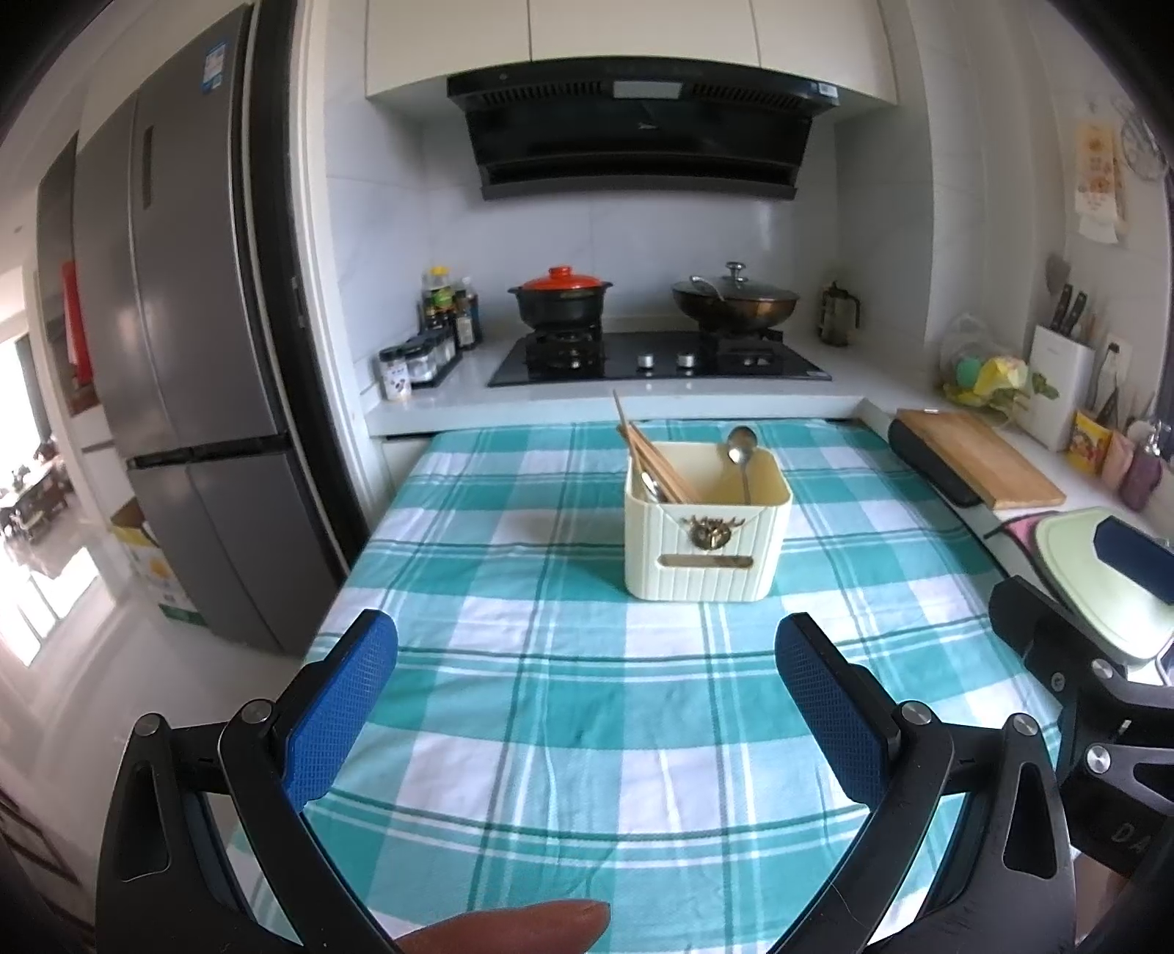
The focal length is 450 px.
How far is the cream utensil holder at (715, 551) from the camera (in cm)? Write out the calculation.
Real span: about 15.8 cm
Edges: (624, 520), (787, 523)
Span in pixels = sqrt((787 - 624)^2 + (523 - 520)^2) = 163 px
Depth = focal length * real span / span in pixels = 450 * 15.8 / 163 = 43.6 cm
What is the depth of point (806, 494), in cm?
62.2
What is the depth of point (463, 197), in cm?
110.7
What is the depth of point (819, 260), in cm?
116.1
